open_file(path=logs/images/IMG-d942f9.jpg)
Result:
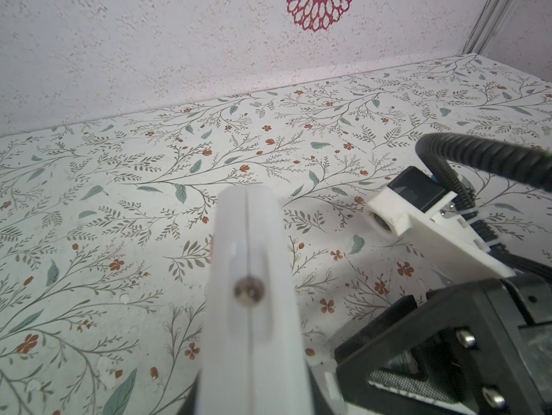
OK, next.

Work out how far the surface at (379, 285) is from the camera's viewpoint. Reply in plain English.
Close to 24.2 cm.
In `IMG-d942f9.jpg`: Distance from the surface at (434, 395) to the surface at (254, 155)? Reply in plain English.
They're about 31.5 cm apart.
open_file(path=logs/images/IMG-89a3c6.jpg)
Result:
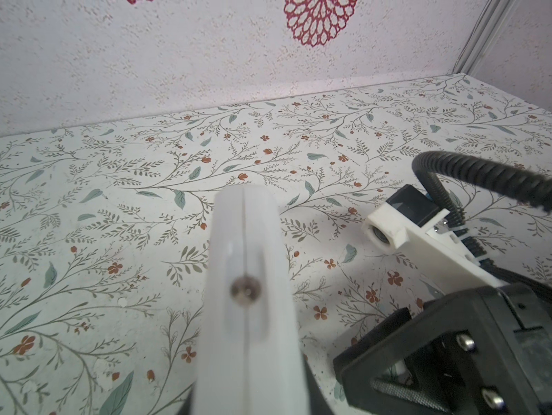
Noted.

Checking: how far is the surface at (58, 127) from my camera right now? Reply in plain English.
The surface at (58, 127) sits about 45.2 cm away.
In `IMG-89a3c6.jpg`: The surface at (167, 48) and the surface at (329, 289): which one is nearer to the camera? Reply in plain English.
The surface at (329, 289) is closest.
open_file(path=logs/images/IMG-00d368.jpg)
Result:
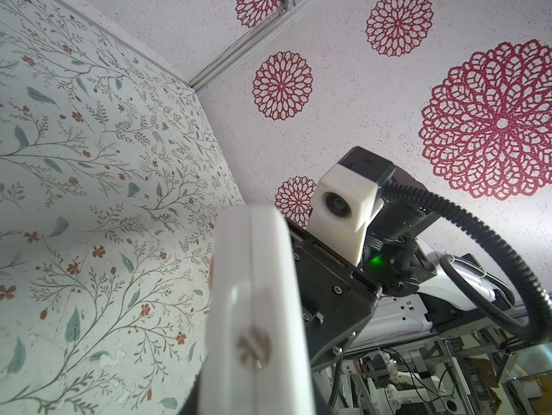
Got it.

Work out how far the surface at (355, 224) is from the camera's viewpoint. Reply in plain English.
15.4 cm, roughly.
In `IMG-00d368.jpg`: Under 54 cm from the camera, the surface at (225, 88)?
No
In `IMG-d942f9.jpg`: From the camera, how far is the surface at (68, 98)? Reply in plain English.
It's 42.8 cm away.
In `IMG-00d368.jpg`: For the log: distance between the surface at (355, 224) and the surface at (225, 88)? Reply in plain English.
Estimated: 84.5 cm.
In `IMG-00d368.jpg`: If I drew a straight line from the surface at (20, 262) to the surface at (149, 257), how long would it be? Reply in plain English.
Around 15.3 cm.
